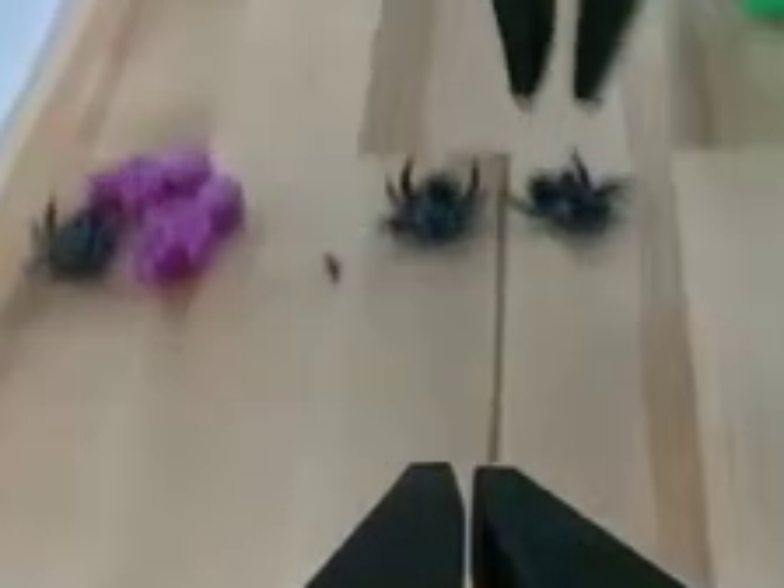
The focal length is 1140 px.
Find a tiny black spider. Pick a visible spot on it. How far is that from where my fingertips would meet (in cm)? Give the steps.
Where the fingertips would meet: pixel (468, 516), depth ≈ 11.0 cm
Tiny black spider: pixel (435, 204), depth ≈ 29.9 cm
Forward = object depth − fingertip depth = 29.9 − 11.0 = 18.9 cm
Right of the fingertips ≈ 0.9 cm
Down from the fingertips ≈ -4.9 cm
Straight-line distance = √(forward² + right² + down²) = √(18.9² + 0.9² + (-4.9)²) = 19.5 cm
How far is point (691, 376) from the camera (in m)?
0.26
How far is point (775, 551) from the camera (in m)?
0.23
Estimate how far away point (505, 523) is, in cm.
9.1
